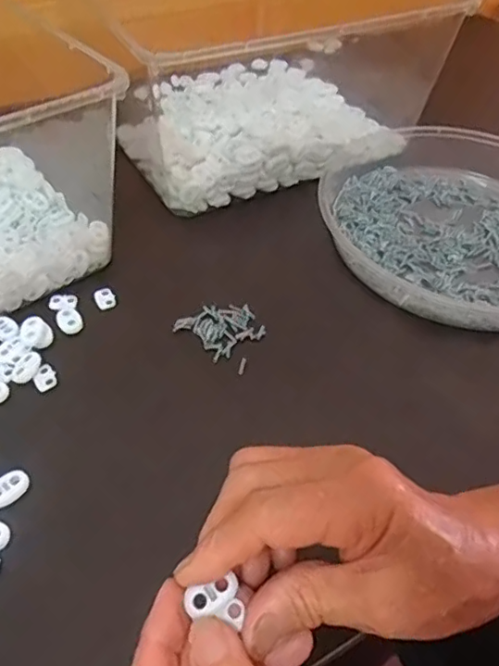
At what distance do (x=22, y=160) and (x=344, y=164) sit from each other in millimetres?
286

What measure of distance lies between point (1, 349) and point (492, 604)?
309mm

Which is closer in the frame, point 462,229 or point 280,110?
point 462,229

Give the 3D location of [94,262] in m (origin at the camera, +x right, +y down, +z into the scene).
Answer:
(-0.116, -0.053, 0.427)

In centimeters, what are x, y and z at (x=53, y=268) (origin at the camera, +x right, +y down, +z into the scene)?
(-14.0, -4.7, 40.8)

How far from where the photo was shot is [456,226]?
1.565 feet

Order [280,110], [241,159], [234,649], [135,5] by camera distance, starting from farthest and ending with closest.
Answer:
[135,5] > [280,110] > [241,159] > [234,649]

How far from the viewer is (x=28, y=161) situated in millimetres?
485

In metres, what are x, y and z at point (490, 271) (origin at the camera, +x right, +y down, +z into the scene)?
(0.189, -0.048, 0.446)

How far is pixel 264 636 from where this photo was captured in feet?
0.715

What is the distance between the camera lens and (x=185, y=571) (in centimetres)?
22.6

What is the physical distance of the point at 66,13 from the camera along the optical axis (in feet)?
1.841

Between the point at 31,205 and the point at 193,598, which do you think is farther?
the point at 31,205

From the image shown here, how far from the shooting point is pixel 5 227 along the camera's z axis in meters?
0.450

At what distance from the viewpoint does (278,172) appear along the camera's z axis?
1.619 ft

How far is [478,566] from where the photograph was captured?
0.216m

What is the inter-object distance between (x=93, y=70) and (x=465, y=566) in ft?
1.895

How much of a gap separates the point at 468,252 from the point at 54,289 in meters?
0.323

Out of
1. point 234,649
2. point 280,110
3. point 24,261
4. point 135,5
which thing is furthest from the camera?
point 135,5

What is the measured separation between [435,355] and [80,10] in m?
0.487

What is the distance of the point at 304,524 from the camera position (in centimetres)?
20.9

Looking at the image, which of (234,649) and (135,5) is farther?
(135,5)
